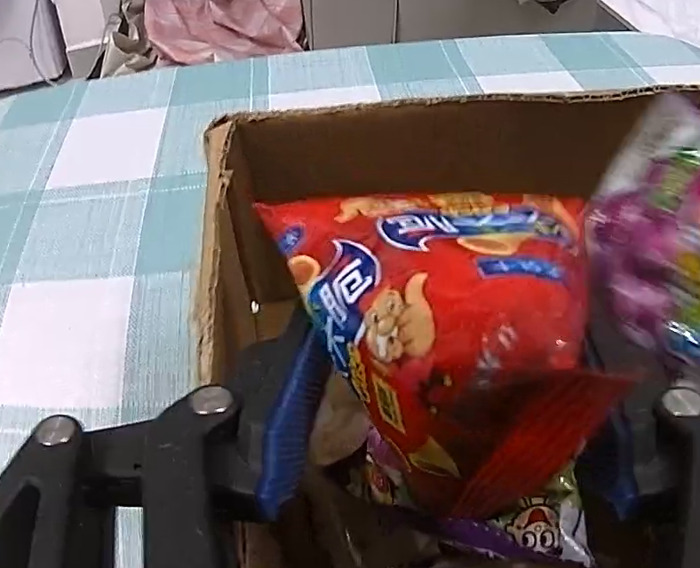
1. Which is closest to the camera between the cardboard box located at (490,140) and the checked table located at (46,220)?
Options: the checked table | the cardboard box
the cardboard box
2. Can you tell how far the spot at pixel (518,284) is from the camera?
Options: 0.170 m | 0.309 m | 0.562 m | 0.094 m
0.094 m
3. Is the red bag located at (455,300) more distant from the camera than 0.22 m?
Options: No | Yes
No
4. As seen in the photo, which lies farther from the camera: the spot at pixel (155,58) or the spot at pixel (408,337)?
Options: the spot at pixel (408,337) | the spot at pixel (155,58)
the spot at pixel (155,58)
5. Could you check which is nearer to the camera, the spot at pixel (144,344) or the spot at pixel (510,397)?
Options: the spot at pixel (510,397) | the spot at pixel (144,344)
the spot at pixel (510,397)
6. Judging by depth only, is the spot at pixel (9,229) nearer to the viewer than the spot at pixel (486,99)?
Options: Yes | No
No
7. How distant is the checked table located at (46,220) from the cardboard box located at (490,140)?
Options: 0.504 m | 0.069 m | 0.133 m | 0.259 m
0.259 m
